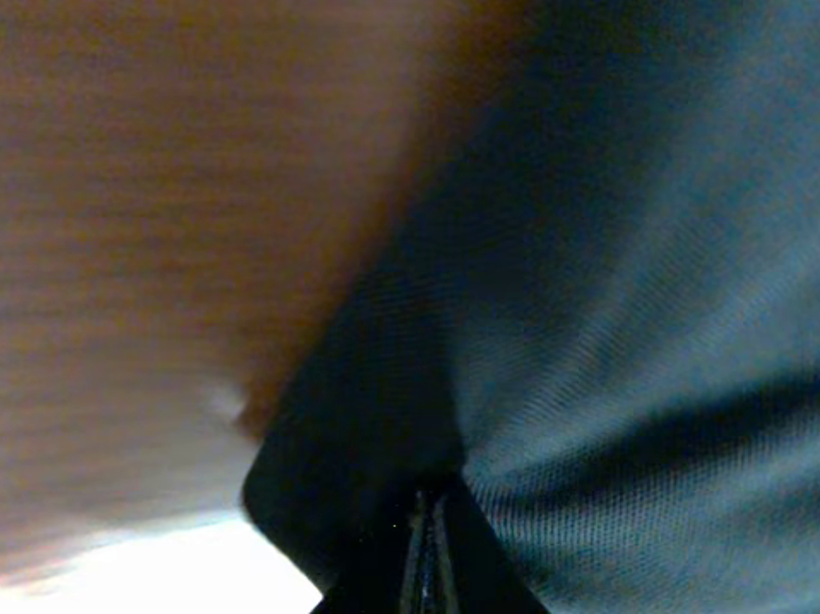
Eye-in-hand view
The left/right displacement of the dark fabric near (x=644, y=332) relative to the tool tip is 0.039 m to the right.
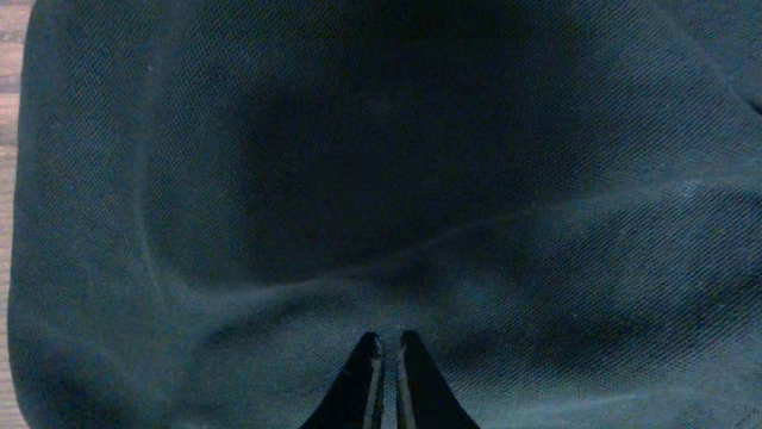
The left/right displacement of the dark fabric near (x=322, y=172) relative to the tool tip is 0.021 m to the left.
